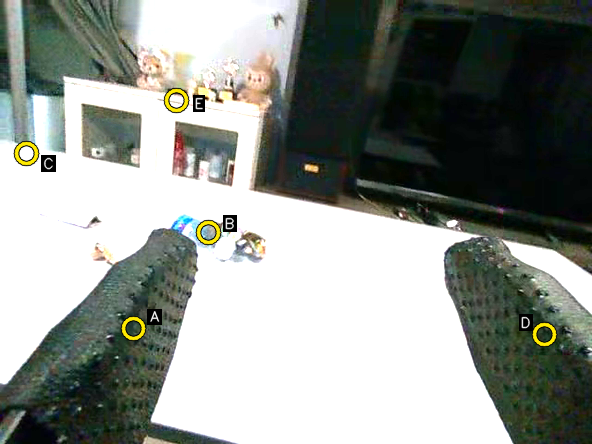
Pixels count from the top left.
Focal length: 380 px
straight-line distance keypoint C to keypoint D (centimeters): 111.8
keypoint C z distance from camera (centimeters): 91.7
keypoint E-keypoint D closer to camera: keypoint D
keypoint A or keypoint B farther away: keypoint B
